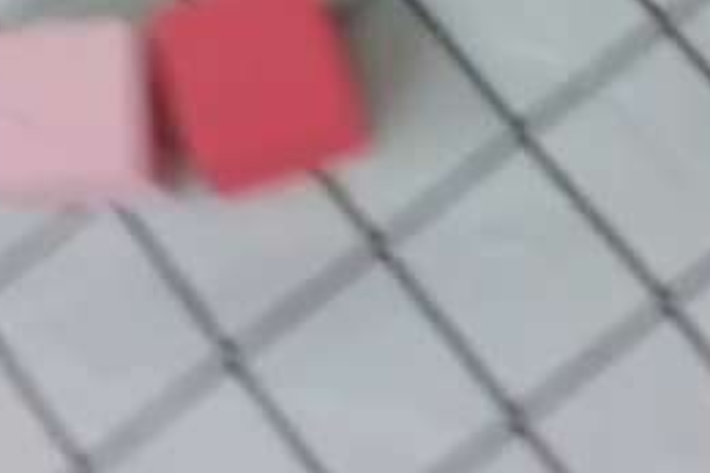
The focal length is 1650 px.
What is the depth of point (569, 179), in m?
0.367
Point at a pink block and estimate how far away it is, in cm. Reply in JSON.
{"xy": [55, 113], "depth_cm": 34.4}
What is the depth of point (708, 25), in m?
0.373
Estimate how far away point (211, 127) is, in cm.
33.9
